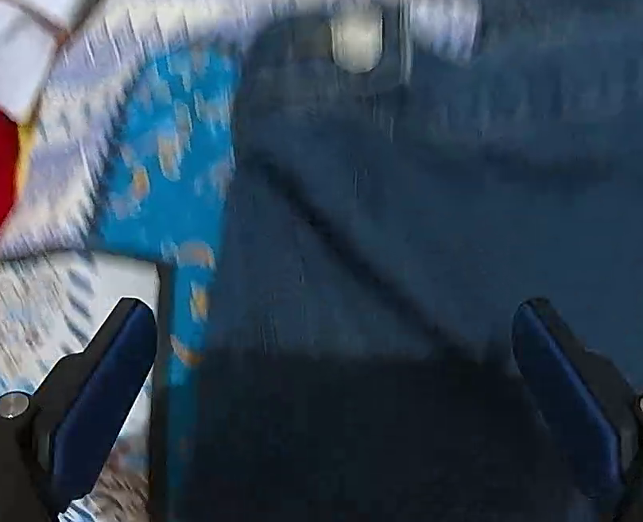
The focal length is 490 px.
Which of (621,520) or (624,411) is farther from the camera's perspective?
(624,411)

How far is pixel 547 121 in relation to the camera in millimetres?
197

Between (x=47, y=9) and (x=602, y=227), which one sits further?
(x=47, y=9)

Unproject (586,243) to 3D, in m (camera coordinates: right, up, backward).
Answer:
(0.114, 0.004, -0.190)

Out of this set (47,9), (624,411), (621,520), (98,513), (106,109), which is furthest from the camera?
(47,9)

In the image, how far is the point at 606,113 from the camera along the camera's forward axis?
19.2cm

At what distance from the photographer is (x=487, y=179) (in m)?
0.198

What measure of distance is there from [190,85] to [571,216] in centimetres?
18.8

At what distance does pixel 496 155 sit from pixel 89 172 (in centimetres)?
18.1

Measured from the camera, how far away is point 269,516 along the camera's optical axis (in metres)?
0.153

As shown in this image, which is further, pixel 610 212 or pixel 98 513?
pixel 610 212

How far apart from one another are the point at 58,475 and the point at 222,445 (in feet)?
0.333

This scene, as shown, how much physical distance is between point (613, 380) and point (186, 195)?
178mm

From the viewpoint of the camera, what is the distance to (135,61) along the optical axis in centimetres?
23.4

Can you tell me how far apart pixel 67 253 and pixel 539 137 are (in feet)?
0.693

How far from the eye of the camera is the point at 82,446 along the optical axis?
7.7cm

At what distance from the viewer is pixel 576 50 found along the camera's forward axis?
0.188 meters

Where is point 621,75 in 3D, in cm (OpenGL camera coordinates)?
(14.3, 8.2, -18.7)

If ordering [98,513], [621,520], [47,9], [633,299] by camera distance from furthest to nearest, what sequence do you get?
[47,9] → [633,299] → [98,513] → [621,520]

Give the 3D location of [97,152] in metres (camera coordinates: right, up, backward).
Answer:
(-0.103, 0.046, -0.204)

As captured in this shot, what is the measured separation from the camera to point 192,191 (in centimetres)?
20.9

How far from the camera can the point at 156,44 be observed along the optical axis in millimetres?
242

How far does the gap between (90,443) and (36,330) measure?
125 millimetres
